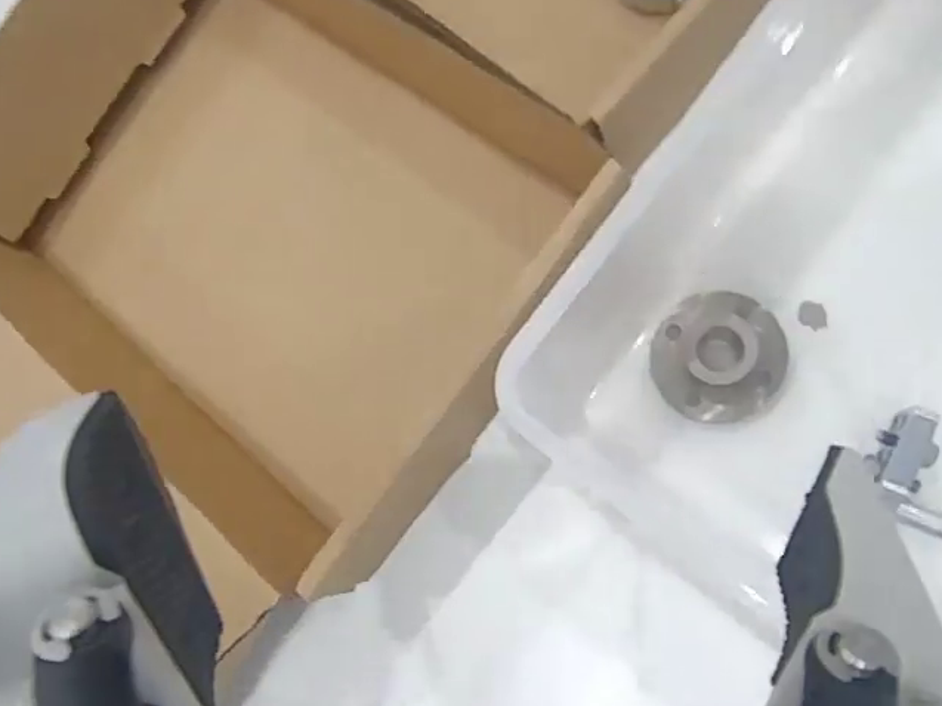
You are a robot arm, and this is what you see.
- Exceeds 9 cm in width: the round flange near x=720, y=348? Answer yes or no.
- no
